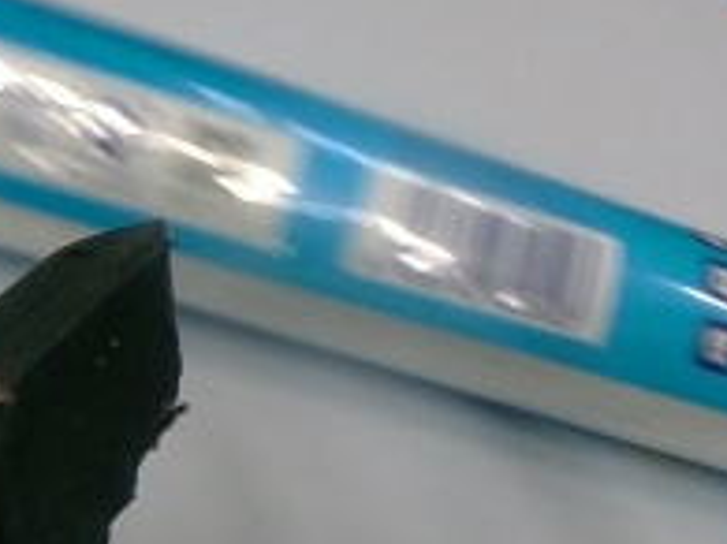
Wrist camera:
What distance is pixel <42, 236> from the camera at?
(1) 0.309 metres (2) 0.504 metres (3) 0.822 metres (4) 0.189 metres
4

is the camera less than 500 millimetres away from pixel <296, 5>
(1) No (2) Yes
2

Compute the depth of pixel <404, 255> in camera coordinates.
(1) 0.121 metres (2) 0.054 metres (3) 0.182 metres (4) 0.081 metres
3

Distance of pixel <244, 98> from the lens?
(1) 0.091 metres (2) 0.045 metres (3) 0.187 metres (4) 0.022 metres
3

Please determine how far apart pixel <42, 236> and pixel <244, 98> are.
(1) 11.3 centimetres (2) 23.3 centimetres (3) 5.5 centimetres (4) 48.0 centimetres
3

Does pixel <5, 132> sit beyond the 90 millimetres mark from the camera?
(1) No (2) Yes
2

